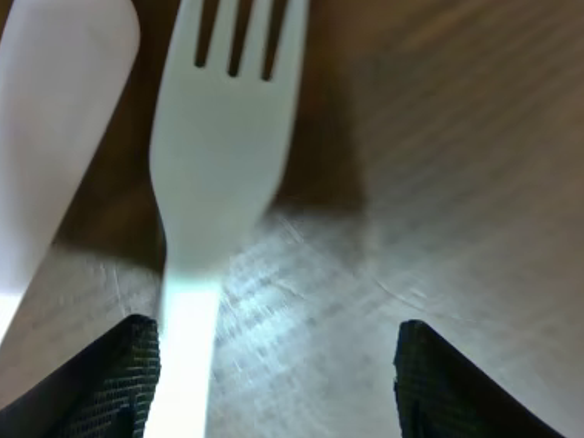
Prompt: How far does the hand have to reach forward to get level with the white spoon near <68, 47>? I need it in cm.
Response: Close to 2.3 cm.

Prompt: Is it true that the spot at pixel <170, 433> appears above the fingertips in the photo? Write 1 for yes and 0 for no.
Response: 0.

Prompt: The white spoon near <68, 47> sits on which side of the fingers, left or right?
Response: It's left for the white spoon near <68, 47>.

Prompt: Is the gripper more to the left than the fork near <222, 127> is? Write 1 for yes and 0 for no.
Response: 0

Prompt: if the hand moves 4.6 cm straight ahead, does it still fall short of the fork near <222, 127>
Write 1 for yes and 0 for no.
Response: 0

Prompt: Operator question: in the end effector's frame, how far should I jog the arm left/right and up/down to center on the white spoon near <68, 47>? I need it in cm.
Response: Go 3.9 cm to the left and 5.4 cm up.

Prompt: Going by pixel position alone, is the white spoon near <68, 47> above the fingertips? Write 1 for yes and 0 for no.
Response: 1.

